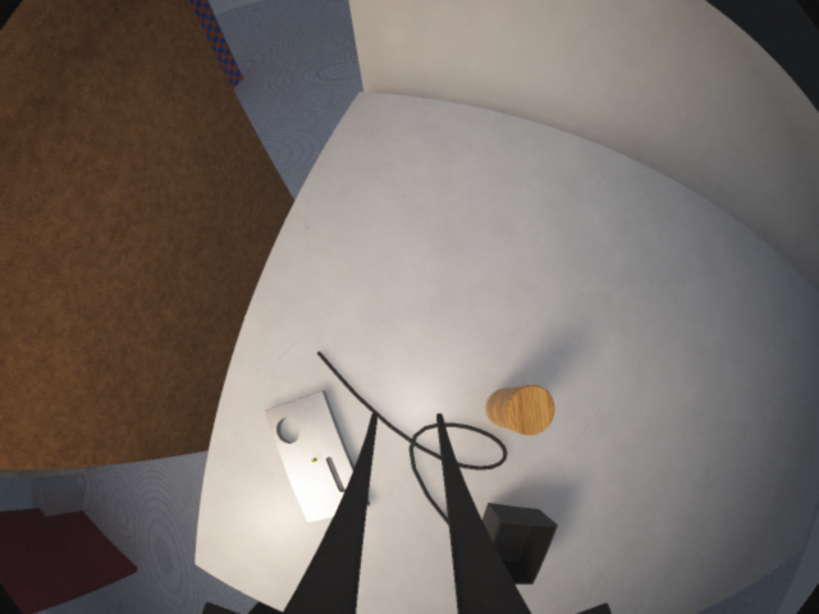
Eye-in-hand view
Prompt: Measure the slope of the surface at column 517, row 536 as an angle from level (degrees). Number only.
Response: 0

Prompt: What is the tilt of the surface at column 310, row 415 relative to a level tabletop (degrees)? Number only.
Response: 0

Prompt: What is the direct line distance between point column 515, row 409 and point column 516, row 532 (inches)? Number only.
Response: 6

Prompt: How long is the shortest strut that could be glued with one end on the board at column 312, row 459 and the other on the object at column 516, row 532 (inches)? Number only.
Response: 4

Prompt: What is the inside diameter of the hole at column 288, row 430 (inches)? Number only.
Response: 1

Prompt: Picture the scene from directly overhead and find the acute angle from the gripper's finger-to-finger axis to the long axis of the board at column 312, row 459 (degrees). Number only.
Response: 68

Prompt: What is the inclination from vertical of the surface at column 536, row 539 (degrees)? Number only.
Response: 0

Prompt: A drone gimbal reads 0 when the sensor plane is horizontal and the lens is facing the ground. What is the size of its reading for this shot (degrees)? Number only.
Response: 17

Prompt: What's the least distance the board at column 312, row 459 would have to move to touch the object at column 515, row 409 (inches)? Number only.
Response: 5

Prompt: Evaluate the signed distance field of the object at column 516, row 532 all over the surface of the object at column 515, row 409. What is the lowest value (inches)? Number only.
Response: 3

